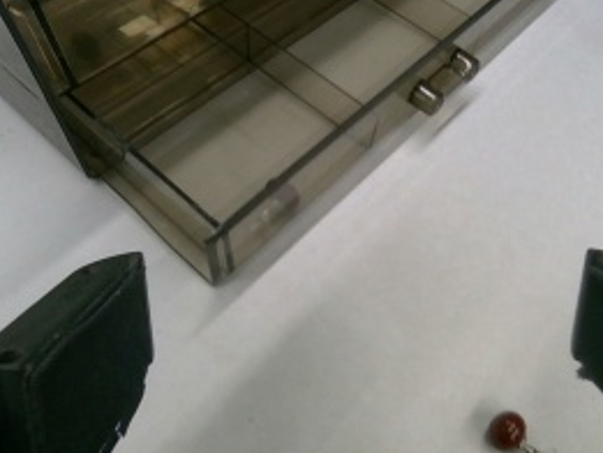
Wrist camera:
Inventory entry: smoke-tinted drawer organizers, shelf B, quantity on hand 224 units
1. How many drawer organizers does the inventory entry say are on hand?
The entry lists 224 units on hand.
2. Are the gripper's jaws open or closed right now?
Open, with fingers apart
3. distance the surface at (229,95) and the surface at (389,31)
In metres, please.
0.082 metres
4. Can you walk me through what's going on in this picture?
A translucent smoky-brown plastic organizer with a divided drawer pulled out sits on a plain white surface. Two dark gripper fingers reach in from the left and right edges. Near the bottom right lies a small dark red bead-like ball with a bit of metal attached.
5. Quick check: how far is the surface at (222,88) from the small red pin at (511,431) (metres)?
0.159 metres
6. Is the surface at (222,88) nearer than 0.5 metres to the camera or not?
yes
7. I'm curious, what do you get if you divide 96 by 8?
Dividing 96 by 8 gives 12.
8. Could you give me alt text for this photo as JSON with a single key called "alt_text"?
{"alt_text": "Wrist-camera view of an open translucent brown plastic drawer on a white surface, with dark gripper fingers at both sides and a small red ball at the lower right."}
